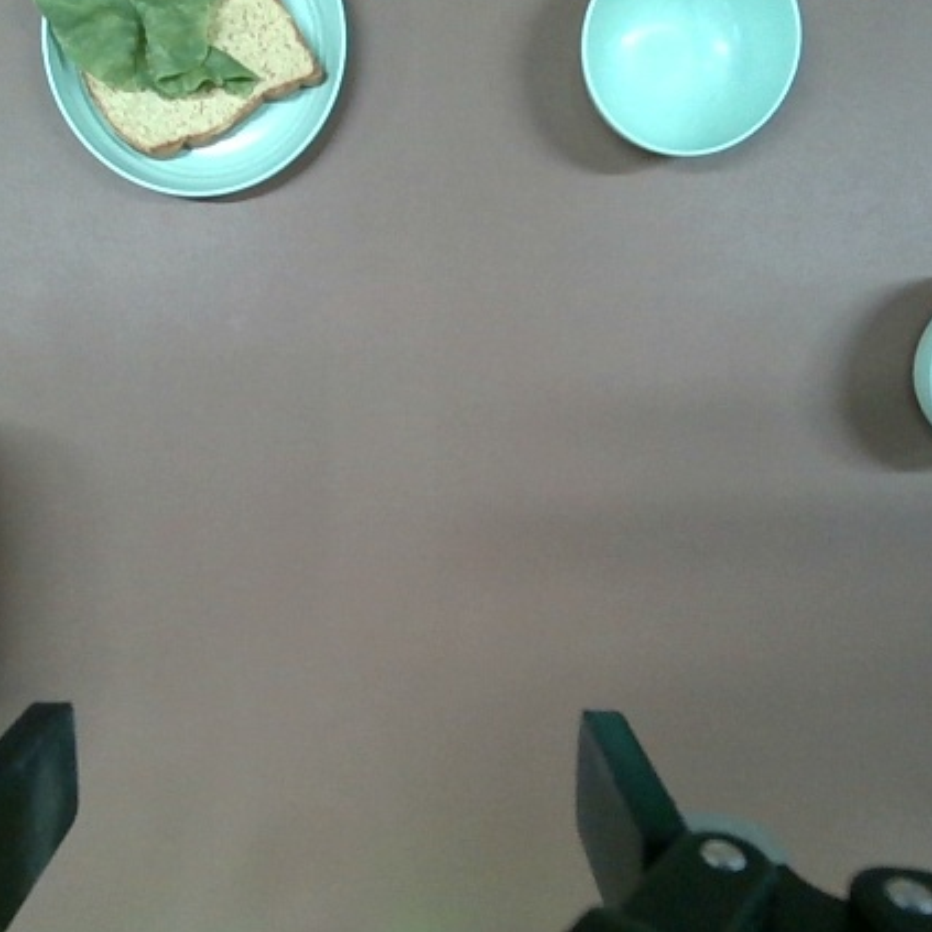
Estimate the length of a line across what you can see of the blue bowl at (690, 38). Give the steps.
Physical size ≈ 13.3 cm
Edges: (582, 40), (800, 40)
Apparent size = 800 - 582 = 218 px
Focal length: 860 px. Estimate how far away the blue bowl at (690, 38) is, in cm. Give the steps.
Distance from the camera = focal length · physical size / apparent size = 860 · 13.3 / 218 = 52.5 cm
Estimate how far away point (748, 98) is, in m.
0.547
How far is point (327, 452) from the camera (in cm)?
61.8
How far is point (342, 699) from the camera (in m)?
0.648
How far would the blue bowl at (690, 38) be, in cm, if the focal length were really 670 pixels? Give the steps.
Distance from the camera = focal length · physical size / apparent size = 670 · 13.3 / 218 = 40.9 cm
